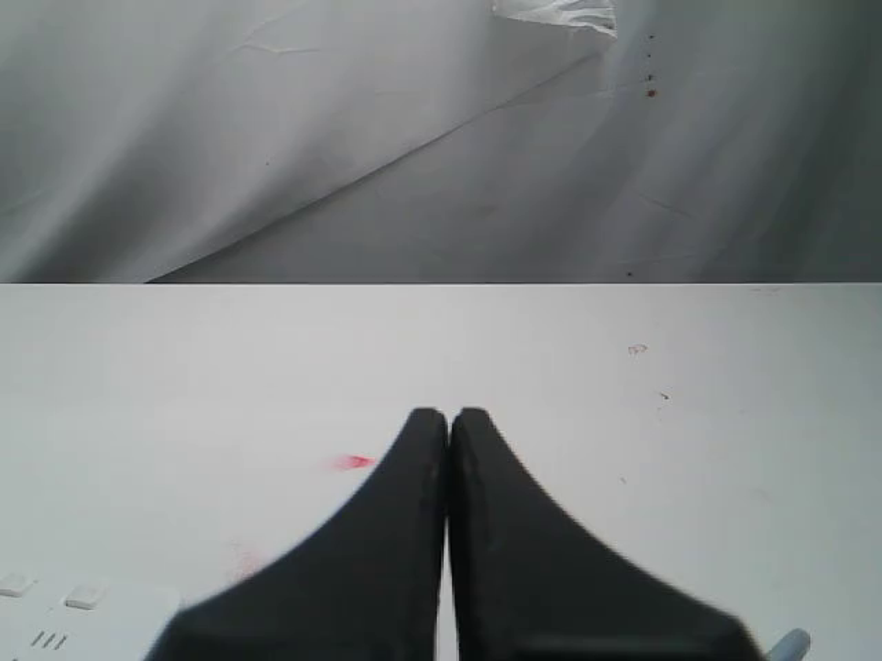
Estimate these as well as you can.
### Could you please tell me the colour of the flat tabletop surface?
White

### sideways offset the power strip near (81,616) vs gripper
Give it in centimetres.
left by 16.0

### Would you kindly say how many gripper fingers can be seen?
Two fingers

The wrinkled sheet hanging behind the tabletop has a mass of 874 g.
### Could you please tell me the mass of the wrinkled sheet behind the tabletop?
874 g

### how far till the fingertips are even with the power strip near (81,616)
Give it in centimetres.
13.9

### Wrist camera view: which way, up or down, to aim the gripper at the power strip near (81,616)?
down

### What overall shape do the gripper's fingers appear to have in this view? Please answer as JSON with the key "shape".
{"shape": "tapered"}

